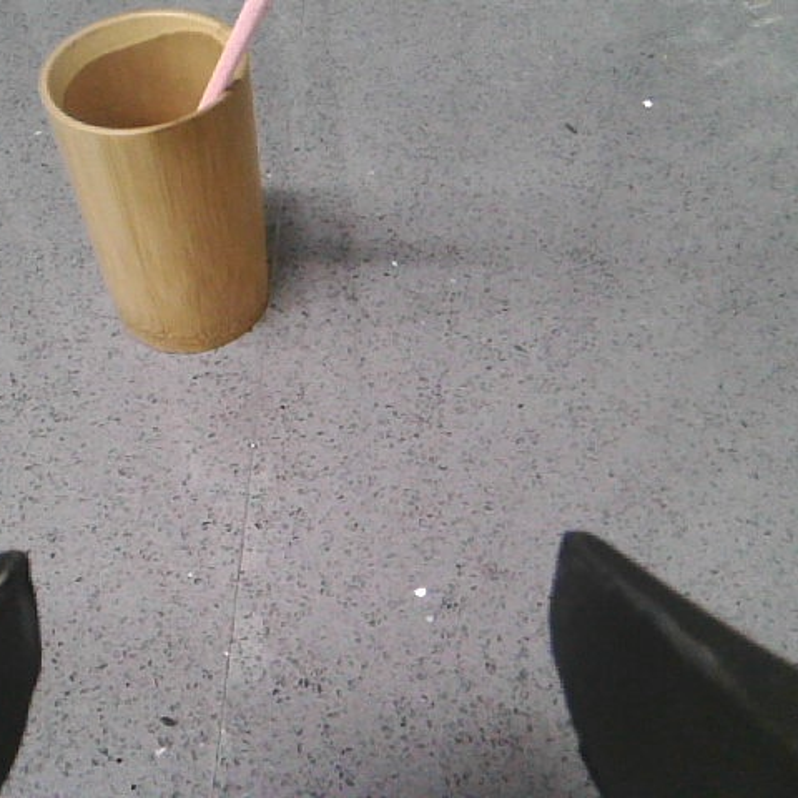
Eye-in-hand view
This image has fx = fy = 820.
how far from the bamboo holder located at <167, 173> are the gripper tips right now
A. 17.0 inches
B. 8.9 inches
B. 8.9 inches
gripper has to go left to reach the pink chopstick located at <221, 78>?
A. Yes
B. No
A. Yes
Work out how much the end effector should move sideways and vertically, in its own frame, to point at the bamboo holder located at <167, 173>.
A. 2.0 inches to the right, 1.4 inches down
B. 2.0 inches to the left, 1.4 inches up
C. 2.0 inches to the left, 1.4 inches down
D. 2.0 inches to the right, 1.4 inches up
B. 2.0 inches to the left, 1.4 inches up
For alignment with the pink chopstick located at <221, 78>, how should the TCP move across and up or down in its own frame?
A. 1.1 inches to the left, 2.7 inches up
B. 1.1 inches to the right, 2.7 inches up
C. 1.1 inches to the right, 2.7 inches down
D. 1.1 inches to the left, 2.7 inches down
A. 1.1 inches to the left, 2.7 inches up
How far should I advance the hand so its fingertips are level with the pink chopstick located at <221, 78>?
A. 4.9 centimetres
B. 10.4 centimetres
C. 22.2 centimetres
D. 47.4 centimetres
C. 22.2 centimetres
